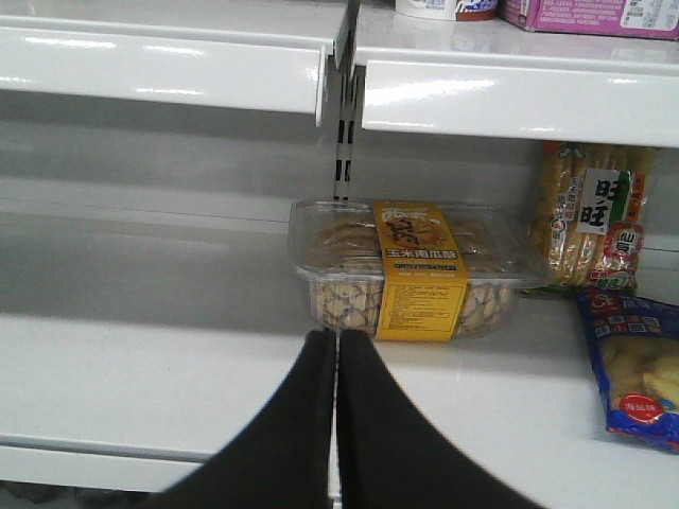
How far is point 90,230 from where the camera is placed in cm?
67.7

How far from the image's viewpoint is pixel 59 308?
53.8 centimetres

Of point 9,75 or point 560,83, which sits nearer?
point 560,83

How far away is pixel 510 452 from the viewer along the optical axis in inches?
16.18

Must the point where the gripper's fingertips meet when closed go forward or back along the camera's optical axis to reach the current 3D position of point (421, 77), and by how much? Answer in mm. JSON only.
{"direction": "forward", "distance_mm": 100}

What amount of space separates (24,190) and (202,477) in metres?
0.743

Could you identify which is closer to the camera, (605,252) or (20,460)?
(20,460)

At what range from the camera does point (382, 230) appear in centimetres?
51.7

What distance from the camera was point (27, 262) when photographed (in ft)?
1.995

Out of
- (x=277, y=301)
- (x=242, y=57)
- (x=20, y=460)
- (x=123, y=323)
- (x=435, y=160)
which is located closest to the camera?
(x=242, y=57)

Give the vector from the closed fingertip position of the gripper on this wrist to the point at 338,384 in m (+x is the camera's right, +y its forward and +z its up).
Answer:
(0.000, -0.023, 0.003)

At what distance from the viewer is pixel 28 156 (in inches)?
26.15

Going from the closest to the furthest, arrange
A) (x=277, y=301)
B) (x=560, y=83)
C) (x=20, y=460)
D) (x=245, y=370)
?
1. (x=560, y=83)
2. (x=20, y=460)
3. (x=245, y=370)
4. (x=277, y=301)

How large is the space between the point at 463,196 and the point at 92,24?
486mm

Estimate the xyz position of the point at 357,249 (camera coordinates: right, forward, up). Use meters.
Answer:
(0.016, 0.493, -0.011)

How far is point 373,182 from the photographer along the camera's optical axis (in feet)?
2.133

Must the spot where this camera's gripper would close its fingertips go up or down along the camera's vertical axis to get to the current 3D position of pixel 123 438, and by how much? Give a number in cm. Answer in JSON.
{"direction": "down", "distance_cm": 12.3}

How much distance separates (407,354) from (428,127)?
319mm

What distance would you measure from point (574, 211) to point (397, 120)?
0.414 metres

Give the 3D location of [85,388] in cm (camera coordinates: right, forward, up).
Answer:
(-21.4, 44.5, -12.7)

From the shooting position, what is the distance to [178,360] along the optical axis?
48.2 centimetres

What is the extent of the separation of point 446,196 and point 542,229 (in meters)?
0.122

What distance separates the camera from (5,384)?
445 mm

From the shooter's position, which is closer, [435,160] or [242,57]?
[242,57]

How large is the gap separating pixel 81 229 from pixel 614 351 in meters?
0.624

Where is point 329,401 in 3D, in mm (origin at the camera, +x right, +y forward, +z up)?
(-2, 88, -27)

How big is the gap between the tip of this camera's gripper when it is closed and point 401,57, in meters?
0.152
